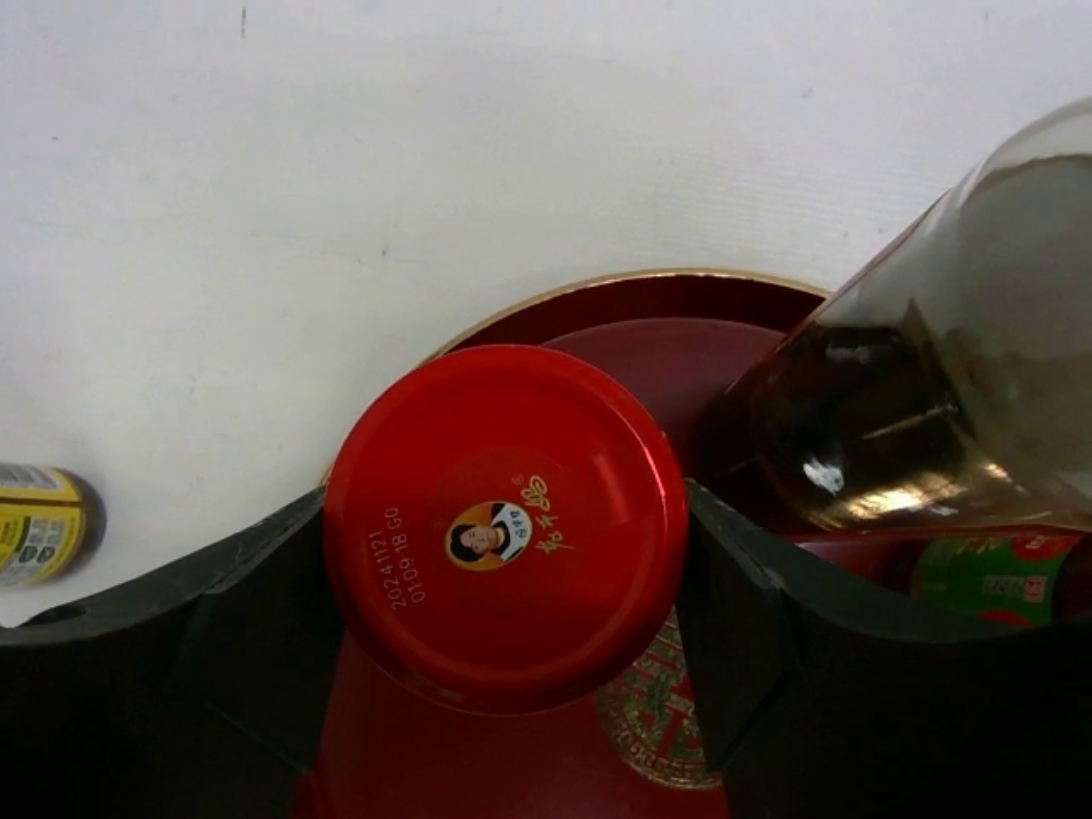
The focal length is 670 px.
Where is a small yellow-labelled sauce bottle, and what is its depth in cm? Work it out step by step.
Pixel: (52, 511)
Opposite edges: (52, 468), (52, 575)
Size in the image = 575 - 468 = 107 px
Physical size ≈ 3.9 cm
Distance from the camera = focal length · physical size / size in the image = 670 · 3.9 / 107 = 24.4 cm
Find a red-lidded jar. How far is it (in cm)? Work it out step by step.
Pixel: (505, 502)
Opposite edges: (505, 347), (505, 712)
Size in the image = 712 - 347 = 365 px
Physical size ≈ 6.3 cm
Distance from the camera = focal length · physical size / size in the image = 670 · 6.3 / 365 = 11.6 cm
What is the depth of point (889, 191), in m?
0.280
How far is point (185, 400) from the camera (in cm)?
26.7
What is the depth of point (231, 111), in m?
0.292
